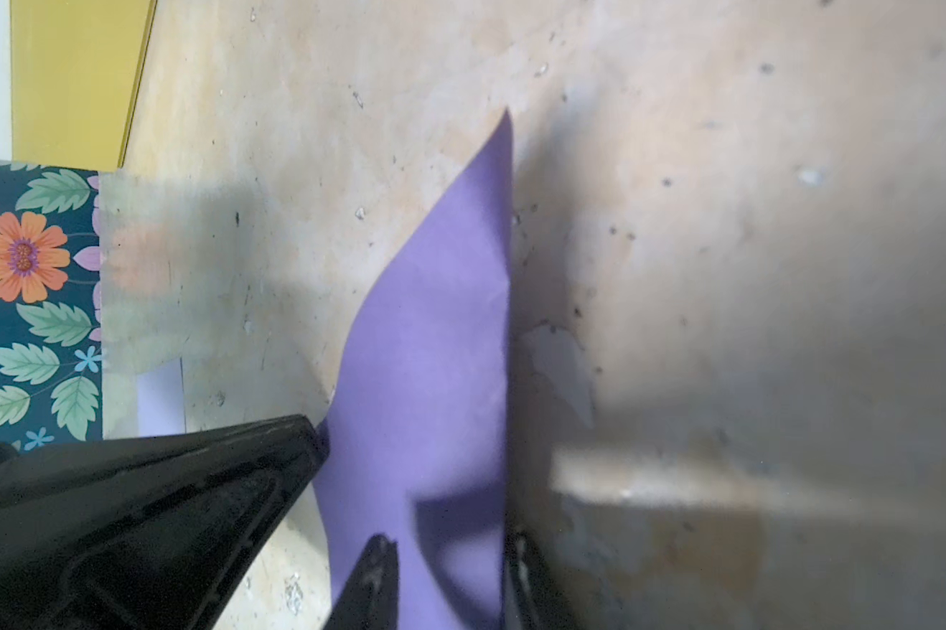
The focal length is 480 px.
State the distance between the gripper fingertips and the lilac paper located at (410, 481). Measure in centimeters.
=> 2.0 centimeters
